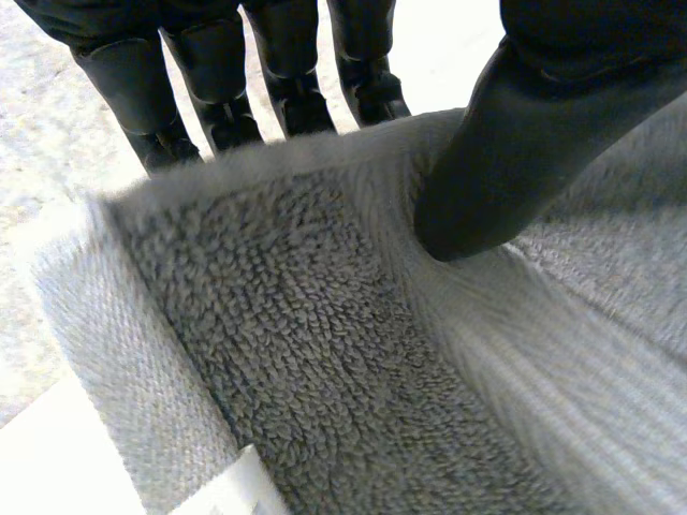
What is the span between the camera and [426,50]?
2.334 feet

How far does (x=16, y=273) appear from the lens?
453 millimetres

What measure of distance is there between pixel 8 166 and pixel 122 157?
109mm

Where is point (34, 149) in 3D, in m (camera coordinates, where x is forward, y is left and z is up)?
(0.446, 0.331, 0.119)

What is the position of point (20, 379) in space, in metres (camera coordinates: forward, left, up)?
(0.469, 0.364, -0.133)

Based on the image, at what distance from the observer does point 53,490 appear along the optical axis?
0.33 meters

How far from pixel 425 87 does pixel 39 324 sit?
628 mm

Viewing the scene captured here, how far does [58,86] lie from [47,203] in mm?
126

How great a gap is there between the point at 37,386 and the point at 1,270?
5.44 inches

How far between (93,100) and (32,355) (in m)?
0.30

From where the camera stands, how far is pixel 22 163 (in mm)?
442

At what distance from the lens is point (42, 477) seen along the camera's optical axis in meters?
0.35

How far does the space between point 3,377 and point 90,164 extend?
0.833ft

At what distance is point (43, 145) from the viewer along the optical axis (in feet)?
1.48

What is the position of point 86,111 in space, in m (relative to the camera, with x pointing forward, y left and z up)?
(0.465, 0.287, 0.167)

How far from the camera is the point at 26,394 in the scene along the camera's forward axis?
473mm

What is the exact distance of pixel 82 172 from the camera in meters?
0.47

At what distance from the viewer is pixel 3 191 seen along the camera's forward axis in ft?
1.44
